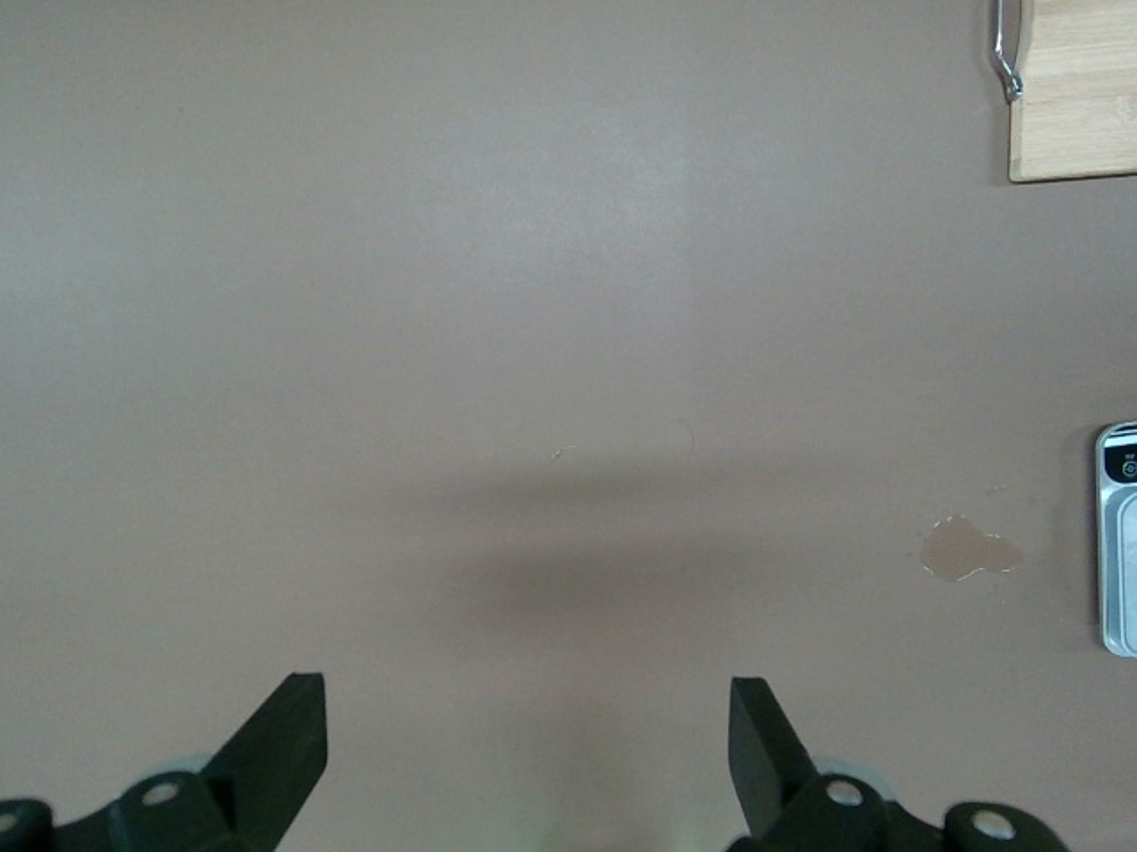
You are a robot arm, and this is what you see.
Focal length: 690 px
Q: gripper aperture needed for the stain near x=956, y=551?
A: 4.6 cm
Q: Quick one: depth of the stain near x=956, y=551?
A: 59.5 cm
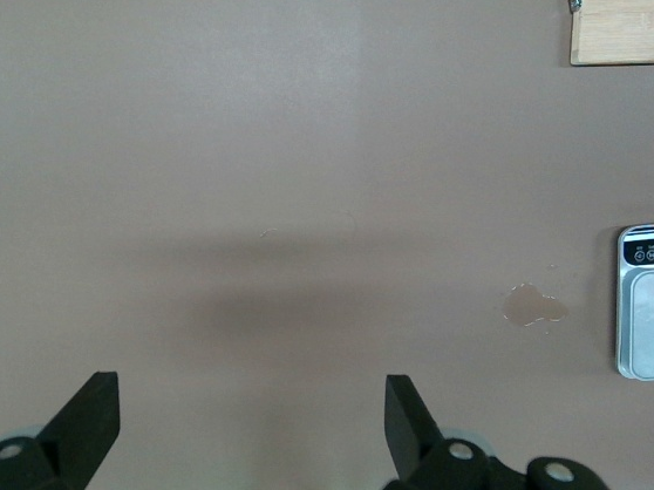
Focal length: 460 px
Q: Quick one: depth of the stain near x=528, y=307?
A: 59.4 cm
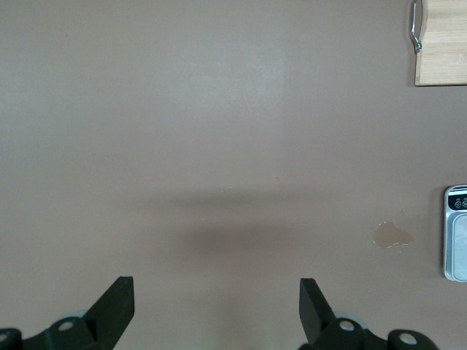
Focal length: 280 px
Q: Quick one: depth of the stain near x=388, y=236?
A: 59.4 cm
